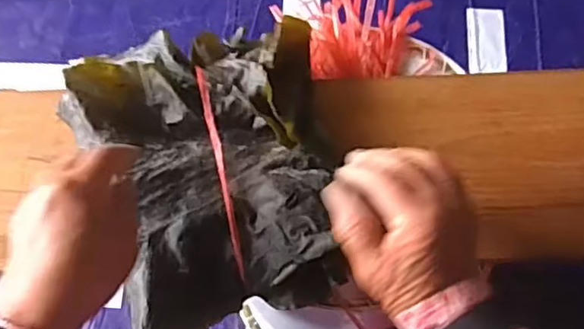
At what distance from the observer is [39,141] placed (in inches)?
19.49

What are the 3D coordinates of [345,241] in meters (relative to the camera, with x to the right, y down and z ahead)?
(0.034, 0.048, 0.355)

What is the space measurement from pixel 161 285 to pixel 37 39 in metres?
0.840

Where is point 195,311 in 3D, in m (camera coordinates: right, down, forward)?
(-0.069, 0.108, 0.420)

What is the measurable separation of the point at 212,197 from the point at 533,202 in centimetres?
24.5

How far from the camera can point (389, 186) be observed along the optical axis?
35.6cm

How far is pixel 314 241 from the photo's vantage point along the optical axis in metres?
0.404

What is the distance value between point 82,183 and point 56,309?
0.238ft

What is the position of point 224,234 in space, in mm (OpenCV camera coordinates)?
(-49, 54, 439)

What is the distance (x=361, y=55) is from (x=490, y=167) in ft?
0.505

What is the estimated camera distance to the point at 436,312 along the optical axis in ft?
1.102

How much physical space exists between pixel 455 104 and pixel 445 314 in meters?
0.202

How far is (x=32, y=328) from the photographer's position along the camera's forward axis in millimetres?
313

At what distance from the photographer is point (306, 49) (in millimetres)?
510

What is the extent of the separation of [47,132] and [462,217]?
1.102ft

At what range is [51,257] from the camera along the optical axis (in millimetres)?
334

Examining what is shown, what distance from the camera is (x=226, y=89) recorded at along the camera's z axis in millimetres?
461

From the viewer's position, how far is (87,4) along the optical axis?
1.137 m
